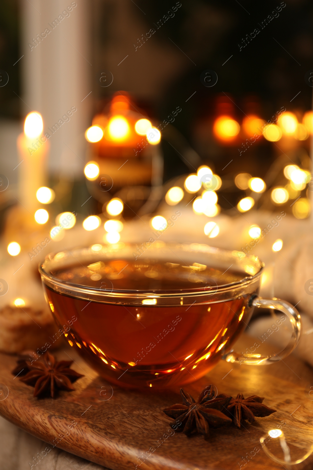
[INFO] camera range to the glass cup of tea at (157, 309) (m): 0.28
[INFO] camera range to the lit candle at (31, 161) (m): 0.61
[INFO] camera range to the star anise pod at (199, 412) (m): 0.28
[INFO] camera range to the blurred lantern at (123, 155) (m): 0.67
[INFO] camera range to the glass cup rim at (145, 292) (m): 0.27
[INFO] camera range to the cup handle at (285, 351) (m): 0.30
